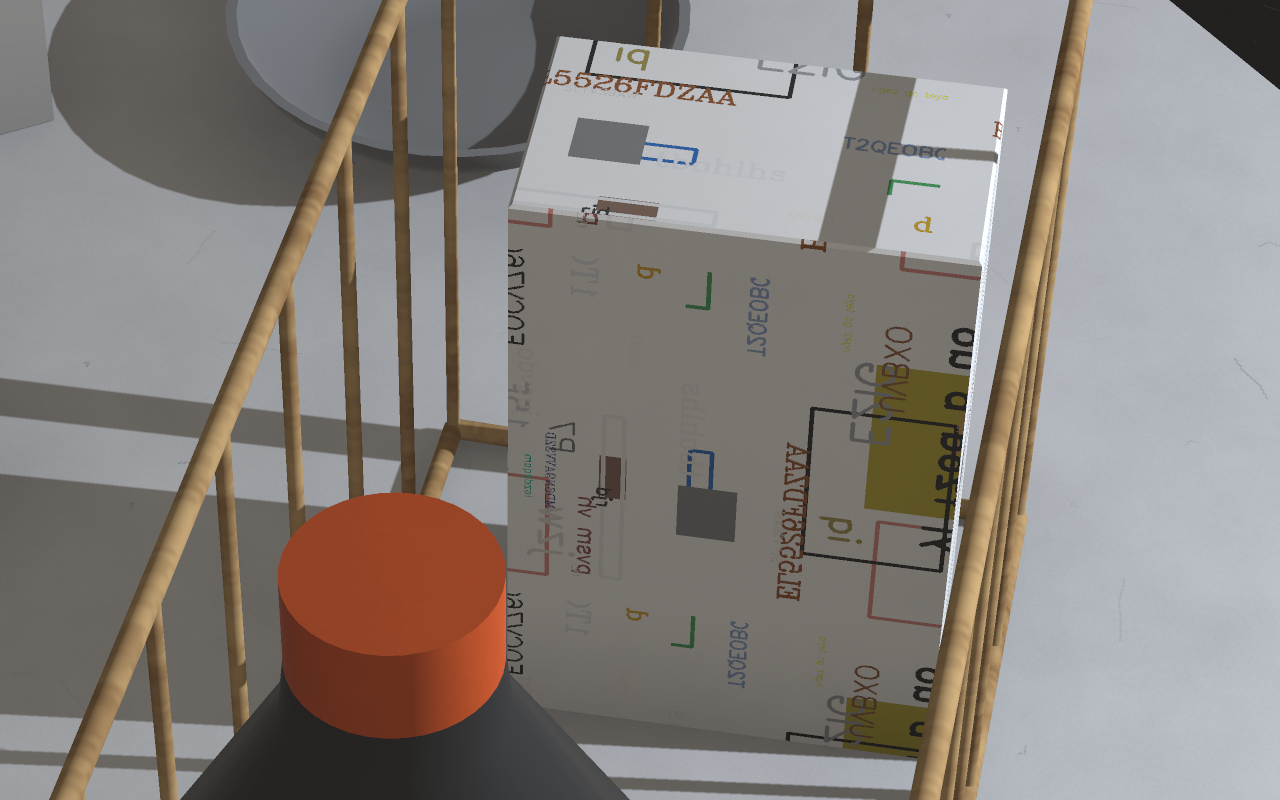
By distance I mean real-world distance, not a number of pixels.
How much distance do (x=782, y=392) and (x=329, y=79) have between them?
0.285 metres

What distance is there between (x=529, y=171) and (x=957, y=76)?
0.301 metres

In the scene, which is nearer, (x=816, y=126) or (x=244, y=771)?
(x=244, y=771)

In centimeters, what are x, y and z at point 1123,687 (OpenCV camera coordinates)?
(11.5, 6.8, 91.7)

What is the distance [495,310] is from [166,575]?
0.324 meters

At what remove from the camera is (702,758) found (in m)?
0.897

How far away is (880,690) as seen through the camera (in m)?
0.884

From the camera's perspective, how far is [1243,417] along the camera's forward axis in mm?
986

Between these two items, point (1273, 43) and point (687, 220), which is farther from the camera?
point (1273, 43)

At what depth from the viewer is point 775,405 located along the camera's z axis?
0.829 m

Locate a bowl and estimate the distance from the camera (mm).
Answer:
[490,67], 1078 mm

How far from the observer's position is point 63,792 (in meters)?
0.655

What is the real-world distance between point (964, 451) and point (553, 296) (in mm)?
114

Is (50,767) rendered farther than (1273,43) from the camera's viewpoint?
No

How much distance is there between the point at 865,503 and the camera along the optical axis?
84.4 centimetres

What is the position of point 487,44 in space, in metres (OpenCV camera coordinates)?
(-0.043, -0.100, 1.085)

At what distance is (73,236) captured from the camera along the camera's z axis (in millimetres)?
1027

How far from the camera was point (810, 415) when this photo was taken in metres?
0.829
